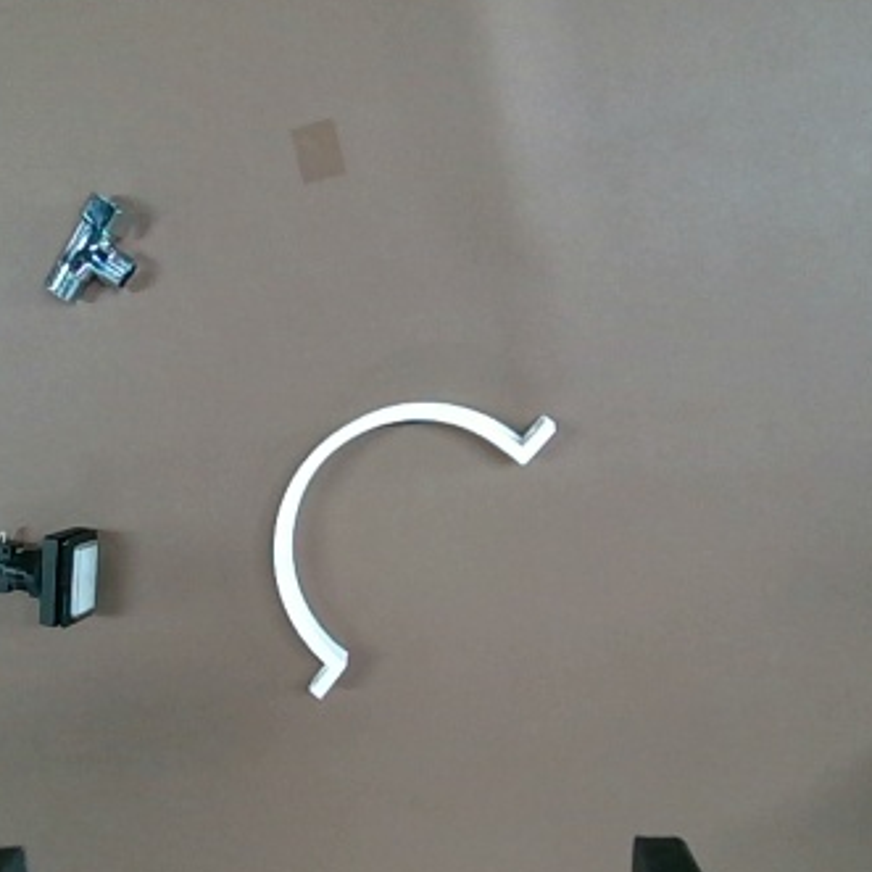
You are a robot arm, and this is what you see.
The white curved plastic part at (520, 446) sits 55.1 centimetres from the camera.
